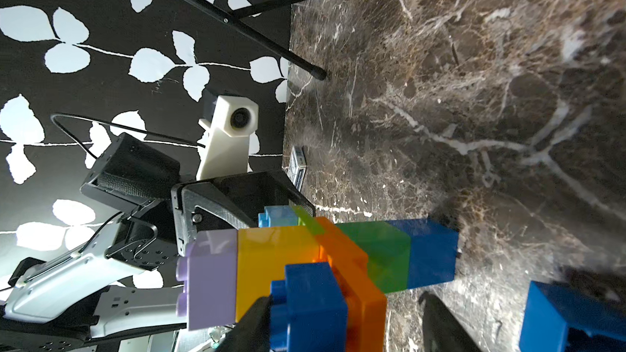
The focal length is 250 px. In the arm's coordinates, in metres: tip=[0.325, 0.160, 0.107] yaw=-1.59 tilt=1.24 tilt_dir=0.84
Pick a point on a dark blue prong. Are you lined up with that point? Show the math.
Dark blue prong: pixel (310, 314)
Where the gripper would land if lowered vertically: (511, 284)
Offset right in the picture ≈ 0.010 m, after correcting for the viewing angle (in raw pixels, the point is left of the landing spot)
Offset up in the picture ≈ 0.003 m
Picture right, in the arm's axes = (cos(yaw), sin(yaw)) = (cos(-1.59), sin(-1.59)) = (-0.019, -1.000)
Picture up, in the arm's axes = (-sin(yaw), cos(yaw)) = (1.000, -0.019)
Move = offset right * picture right + offset up * picture up = 0.010 * (-0.019, -1.000) + 0.003 * (1.000, -0.019) = (0.003, -0.010) m
Target = tip + move = (0.325, 0.160) + (0.003, -0.010) = (0.328, 0.150) m
Length of the move = sqrt(0.003^2 + (-0.010)^2) = 0.010 m
Lined up (within 0.02 m)? 0.010 < 0.02, so yes
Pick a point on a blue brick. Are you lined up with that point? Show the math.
Blue brick: pixel (598, 338)
Where the gripper would land if lowered vertically: (511, 284)
Offset right in the picture ≈ 0.039 m
Offset up in the picture ≈ -0.008 m
Picture right, in the arm's axes = (cos(yaw), sin(yaw)) = (cos(-1.59), sin(-1.59)) = (-0.019, -1.000)
Picture up, in the arm's axes = (-sin(yaw), cos(yaw)) = (1.000, -0.019)
Move = offset right * picture right + offset up * picture up = 0.039 * (-0.019, -1.000) + (-0.008) * (1.000, -0.019) = (-0.009, -0.039) m
Target = tip + move = (0.325, 0.160) + (-0.009, -0.039) = (0.316, 0.121) m
Length of the move = sqrt((-0.009)^2 + (-0.039)^2) = 0.040 m
Lined up (within 0.02 m)? 0.040 >= 0.02, so no
